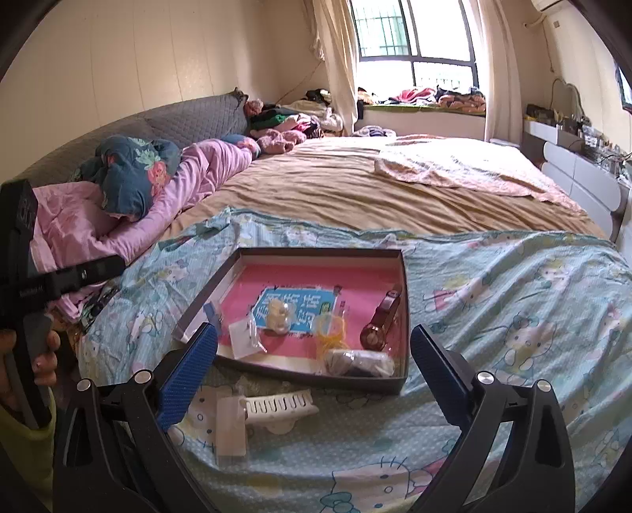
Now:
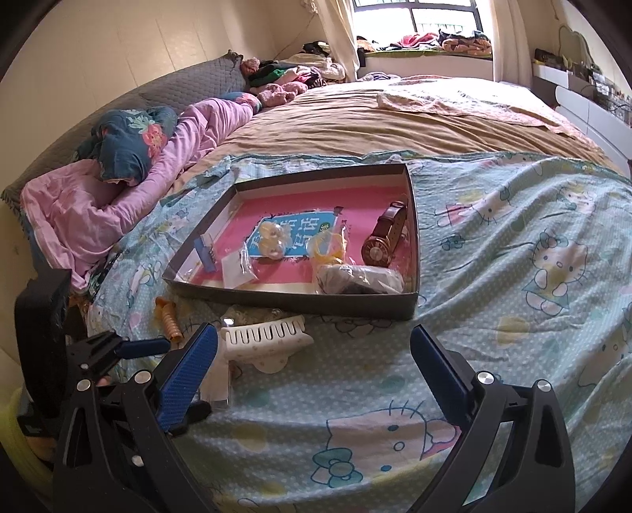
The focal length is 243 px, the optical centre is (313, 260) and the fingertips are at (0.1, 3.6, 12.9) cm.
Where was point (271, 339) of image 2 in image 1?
[285, 410]
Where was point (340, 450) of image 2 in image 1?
[342, 494]
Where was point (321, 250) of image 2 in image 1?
[323, 331]
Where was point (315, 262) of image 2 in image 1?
[318, 341]
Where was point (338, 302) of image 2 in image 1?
[340, 381]
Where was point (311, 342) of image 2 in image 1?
[317, 411]
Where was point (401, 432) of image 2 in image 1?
[390, 479]
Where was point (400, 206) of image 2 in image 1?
[395, 296]
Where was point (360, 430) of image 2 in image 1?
[359, 479]
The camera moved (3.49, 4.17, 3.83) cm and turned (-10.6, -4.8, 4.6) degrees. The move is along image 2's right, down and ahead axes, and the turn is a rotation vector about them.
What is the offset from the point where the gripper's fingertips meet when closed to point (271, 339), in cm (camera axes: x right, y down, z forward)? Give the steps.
In image 1: (285, 410)
Lens distortion: noticeable, but triangulation still works here
Corrected for the turn = (285, 410) rotated by (10.6, 4.8, -4.6) degrees = (316, 354)
Parallax in x = 316 - 271 = 45 px
Pixels from centre = 316 - 313 = 3 px
Depth = (focal length * move right - pixels from centre * move ahead) / parallax = (243 * 3.49 - 3 * 3.83) / 45 = (848.07 - 11.49) / 45 = 836.58 / 45 = 18.6 cm
Right of the camera ≈ -3.4 cm
Down from the camera ≈ 6.4 cm
Offset = (right, down, depth) - fingertips = (-3.4, 6.4, 18.6) - (0.1, 3.6, 12.9) = (-3.5, 2.8, 5.7) cm
Between the fingers? no
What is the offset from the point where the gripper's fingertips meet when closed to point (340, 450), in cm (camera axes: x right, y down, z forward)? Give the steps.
In image 1: (342, 494)
Lens distortion: too large to triangulate
Depth ≈ 13.0 cm
Right of the camera ≈ 1.9 cm
Down from the camera ≈ 13.3 cm
Offset = (right, down, depth) - fingertips = (1.9, 13.3, 13.0) - (0.1, 3.6, 12.9) = (1.8, 9.7, 0.1) cm
Between the fingers? no
